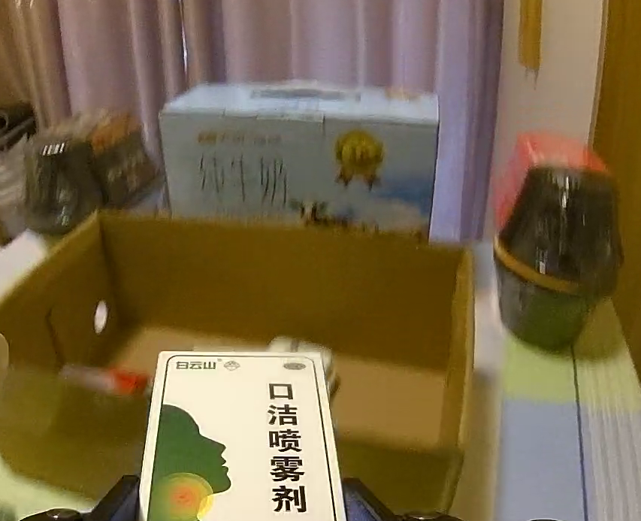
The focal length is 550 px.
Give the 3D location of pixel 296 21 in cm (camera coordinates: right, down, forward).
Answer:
(-4.4, -62.2, 137.1)

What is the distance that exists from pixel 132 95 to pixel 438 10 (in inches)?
33.64

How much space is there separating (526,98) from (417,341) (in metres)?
0.74

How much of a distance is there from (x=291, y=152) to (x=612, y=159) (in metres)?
0.41

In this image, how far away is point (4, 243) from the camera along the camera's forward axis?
1.43m

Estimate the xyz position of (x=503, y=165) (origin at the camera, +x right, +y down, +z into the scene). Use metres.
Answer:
(0.427, -0.231, 1.261)

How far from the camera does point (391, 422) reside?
1.431 ft

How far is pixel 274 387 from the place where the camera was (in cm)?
13.3

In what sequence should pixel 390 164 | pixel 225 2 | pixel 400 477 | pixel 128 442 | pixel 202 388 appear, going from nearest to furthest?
pixel 202 388 → pixel 400 477 → pixel 128 442 → pixel 390 164 → pixel 225 2

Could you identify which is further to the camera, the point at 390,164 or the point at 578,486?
the point at 390,164

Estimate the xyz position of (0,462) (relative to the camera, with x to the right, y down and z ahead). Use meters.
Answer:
(-0.262, 0.161, 0.387)

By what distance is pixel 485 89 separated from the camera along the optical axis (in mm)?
1343

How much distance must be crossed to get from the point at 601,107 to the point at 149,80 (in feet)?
3.91

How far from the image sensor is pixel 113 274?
1.667ft

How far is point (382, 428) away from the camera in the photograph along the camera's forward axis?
1.415 feet

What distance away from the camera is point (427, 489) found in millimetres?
273

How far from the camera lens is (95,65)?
4.792ft

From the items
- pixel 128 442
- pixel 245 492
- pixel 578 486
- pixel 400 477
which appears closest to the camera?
pixel 245 492

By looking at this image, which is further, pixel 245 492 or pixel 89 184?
pixel 89 184

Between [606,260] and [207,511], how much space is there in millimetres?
466

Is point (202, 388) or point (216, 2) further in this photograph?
point (216, 2)

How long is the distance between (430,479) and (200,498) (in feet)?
0.63

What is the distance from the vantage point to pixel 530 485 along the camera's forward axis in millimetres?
387
